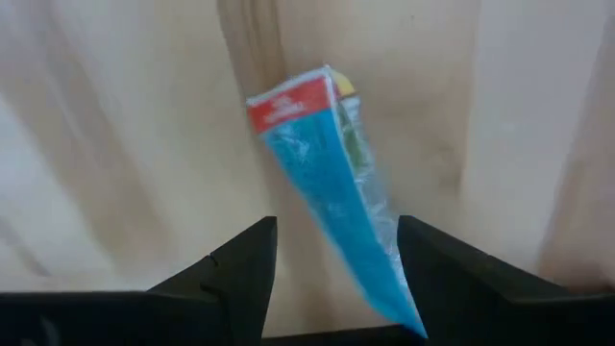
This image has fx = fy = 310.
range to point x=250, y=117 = 5.0 in
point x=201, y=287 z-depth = 2.3 in
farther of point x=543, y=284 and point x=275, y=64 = point x=275, y=64
